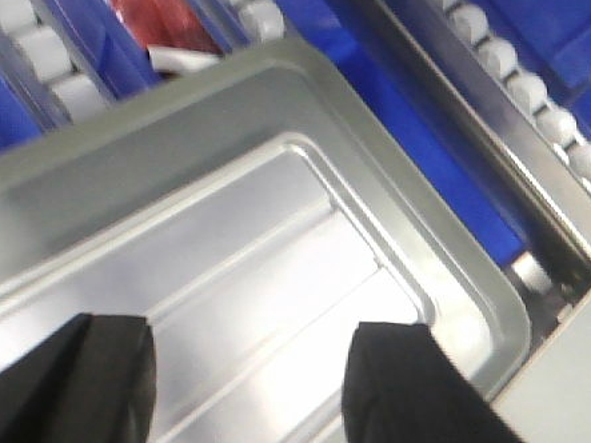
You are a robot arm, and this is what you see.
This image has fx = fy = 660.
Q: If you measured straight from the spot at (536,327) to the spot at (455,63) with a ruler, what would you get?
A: 20.3 cm
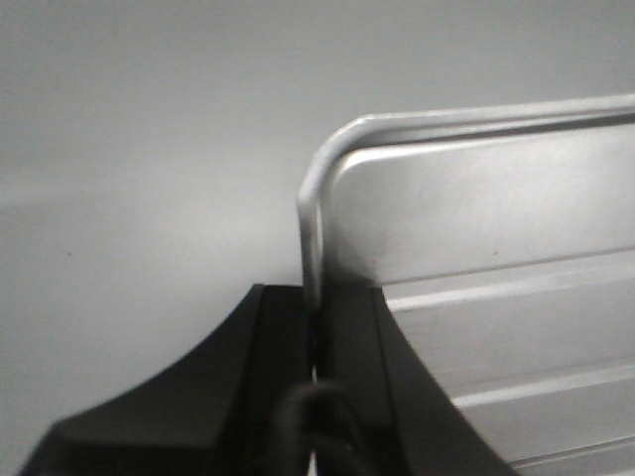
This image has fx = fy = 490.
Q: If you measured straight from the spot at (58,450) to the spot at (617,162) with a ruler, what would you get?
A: 13.0 cm
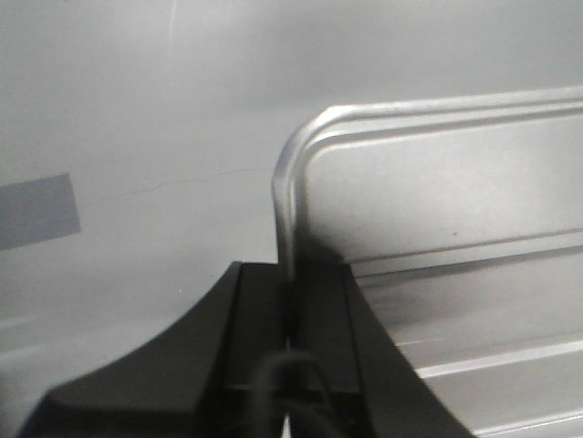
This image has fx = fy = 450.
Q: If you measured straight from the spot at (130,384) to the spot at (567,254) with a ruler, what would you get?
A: 13.6 cm
